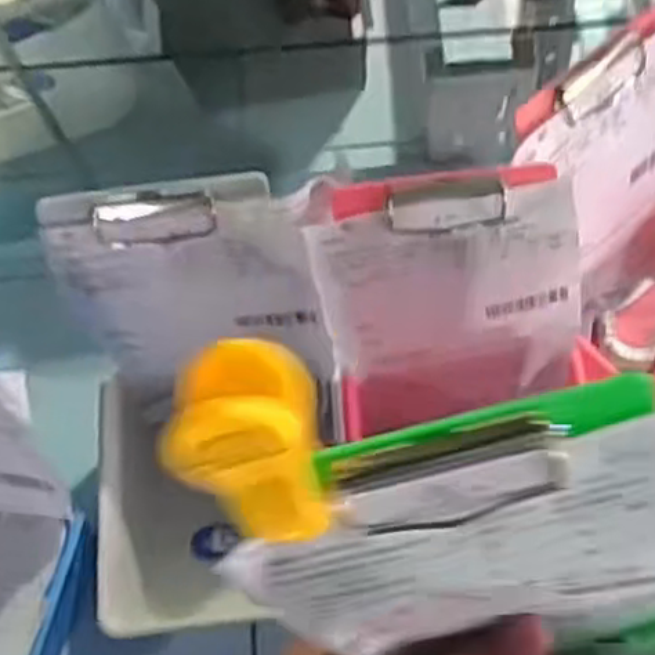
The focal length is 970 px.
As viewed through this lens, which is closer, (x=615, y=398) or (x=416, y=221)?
(x=615, y=398)

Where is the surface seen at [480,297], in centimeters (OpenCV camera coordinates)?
(9.0, -1.7, 56.9)

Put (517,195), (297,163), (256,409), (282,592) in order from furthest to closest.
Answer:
(297,163) > (517,195) > (282,592) > (256,409)

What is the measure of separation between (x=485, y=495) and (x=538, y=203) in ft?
0.94

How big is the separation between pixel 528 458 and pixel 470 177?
281 millimetres

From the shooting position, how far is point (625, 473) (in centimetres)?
26.5

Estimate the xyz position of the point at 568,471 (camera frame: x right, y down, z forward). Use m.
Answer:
(0.067, 0.040, 0.261)

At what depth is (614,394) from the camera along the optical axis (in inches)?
10.13

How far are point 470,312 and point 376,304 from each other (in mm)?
56

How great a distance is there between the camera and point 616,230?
63.3cm

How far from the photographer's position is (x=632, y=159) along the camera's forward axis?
59.0 cm

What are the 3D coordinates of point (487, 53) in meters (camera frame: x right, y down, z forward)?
(0.108, -0.182, 0.665)

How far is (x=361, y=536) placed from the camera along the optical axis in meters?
0.28

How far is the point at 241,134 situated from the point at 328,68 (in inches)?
3.25

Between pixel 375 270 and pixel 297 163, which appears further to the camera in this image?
pixel 297 163

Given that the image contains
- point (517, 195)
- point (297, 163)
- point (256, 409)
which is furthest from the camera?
point (297, 163)

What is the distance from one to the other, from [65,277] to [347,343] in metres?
0.16

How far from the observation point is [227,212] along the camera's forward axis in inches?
21.31

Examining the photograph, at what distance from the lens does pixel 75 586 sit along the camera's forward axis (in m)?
0.62

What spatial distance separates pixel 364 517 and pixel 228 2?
1.477 ft

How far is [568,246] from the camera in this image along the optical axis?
1.732 feet

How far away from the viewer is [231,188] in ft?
1.75

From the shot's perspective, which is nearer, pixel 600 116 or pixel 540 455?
pixel 540 455
